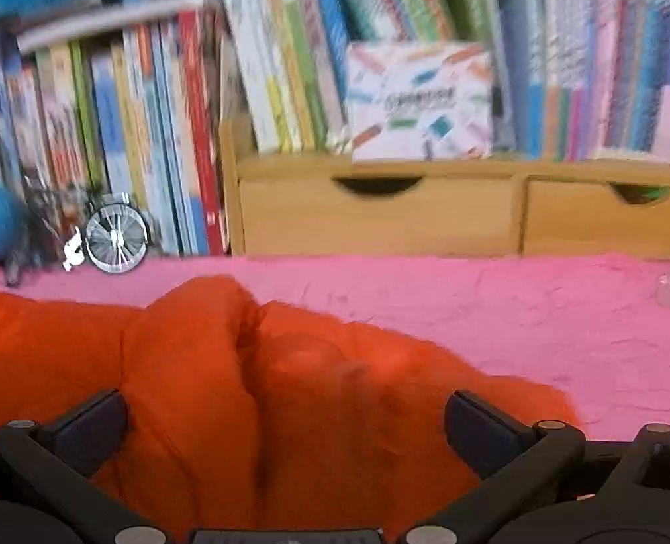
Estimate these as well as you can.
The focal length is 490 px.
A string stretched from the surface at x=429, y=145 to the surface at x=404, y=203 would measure 2 in.
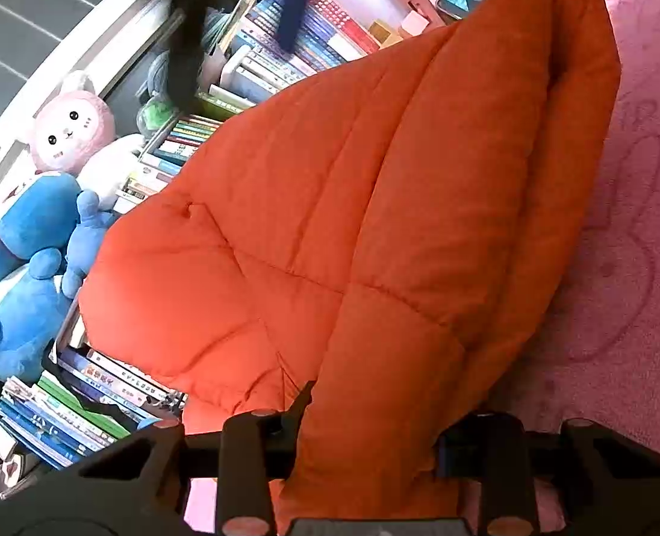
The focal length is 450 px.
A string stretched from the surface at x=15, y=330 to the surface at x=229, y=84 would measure 19 in.
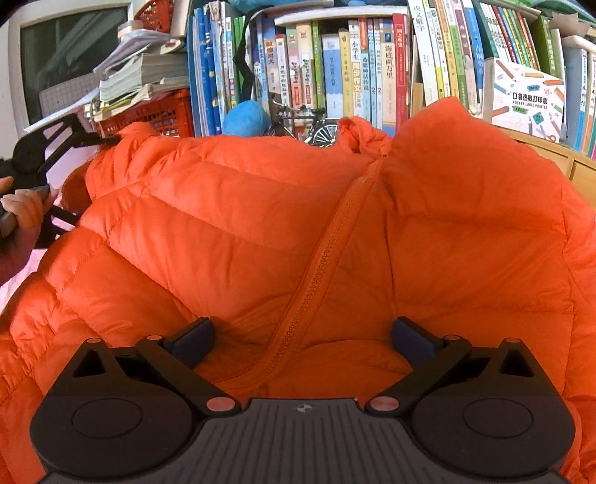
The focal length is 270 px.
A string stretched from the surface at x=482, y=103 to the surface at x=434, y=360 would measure 16 in.
